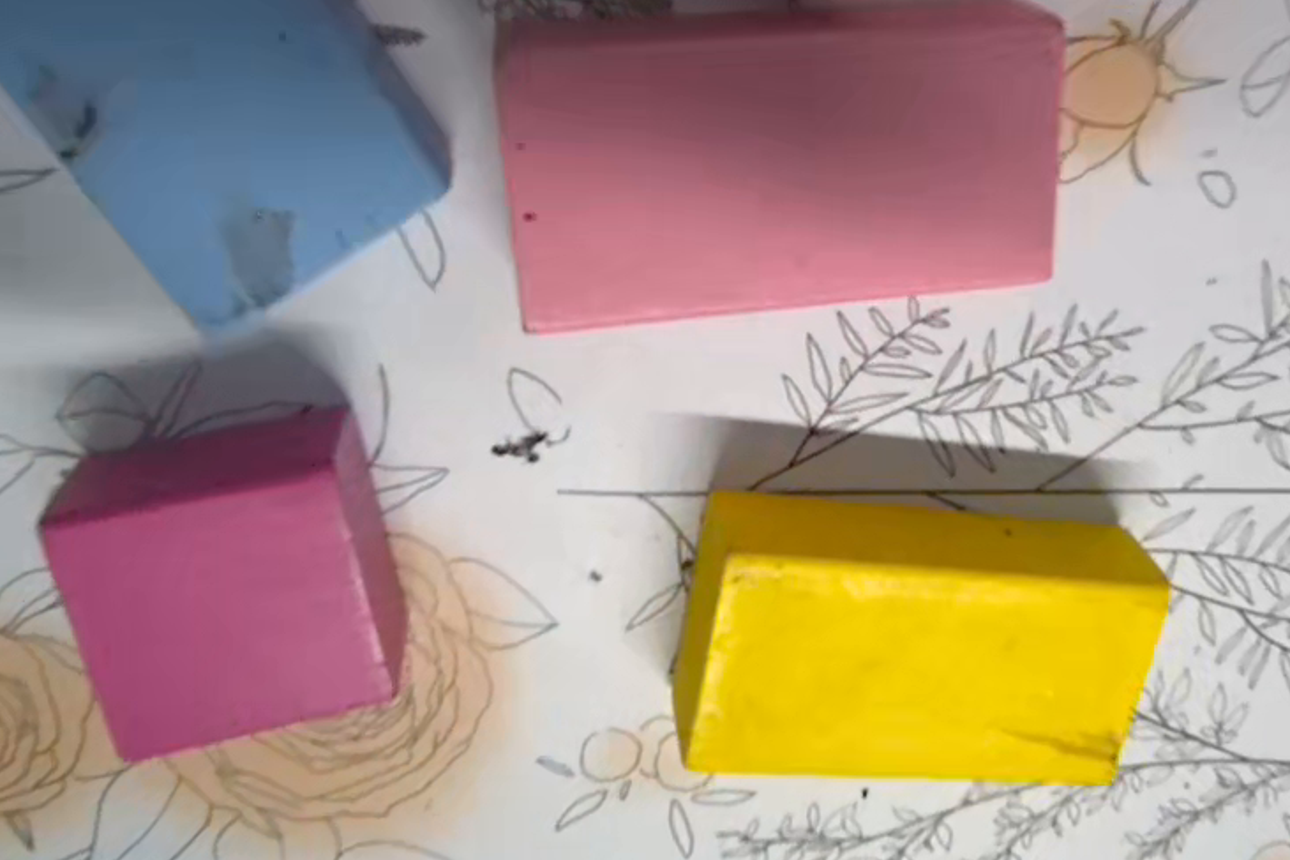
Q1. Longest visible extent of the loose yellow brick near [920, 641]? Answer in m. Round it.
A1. Approximately 0.06 m.

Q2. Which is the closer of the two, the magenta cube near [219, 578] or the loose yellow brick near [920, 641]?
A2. I'd say the magenta cube.

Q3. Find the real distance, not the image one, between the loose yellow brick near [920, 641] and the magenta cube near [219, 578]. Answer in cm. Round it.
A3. Somewhere around 8 cm.

